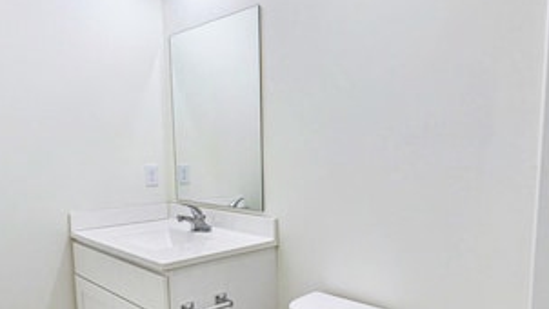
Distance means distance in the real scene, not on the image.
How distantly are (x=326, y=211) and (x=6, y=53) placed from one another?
5.12 ft

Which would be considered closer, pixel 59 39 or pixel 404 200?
pixel 404 200

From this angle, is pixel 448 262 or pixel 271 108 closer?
pixel 448 262

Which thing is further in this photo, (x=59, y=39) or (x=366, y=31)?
(x=59, y=39)

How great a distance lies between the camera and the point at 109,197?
2.35 m

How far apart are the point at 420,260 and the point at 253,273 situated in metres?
0.75

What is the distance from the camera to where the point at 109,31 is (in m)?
2.38

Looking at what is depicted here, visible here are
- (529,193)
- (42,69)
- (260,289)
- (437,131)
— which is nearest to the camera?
(529,193)

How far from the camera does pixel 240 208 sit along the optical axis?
82.5 inches

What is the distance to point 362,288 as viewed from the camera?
61.3 inches

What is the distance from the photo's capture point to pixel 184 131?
8.07ft

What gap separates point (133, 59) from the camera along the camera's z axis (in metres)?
2.45

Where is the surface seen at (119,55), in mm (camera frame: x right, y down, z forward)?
(-775, -490, 2402)

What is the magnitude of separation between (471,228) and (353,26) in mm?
814

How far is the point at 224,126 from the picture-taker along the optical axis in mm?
2195

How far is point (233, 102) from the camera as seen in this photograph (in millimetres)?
2131

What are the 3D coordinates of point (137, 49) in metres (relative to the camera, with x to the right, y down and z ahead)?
(-0.70, -0.53, 2.46)

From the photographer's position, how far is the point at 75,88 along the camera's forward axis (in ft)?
7.44

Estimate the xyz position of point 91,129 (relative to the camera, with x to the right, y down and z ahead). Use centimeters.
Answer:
(-89, -11, 231)

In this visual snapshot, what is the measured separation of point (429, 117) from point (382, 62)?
26 cm

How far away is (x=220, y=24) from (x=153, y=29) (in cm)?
53

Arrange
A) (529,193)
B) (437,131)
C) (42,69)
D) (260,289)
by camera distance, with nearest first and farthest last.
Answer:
(529,193) < (437,131) < (260,289) < (42,69)
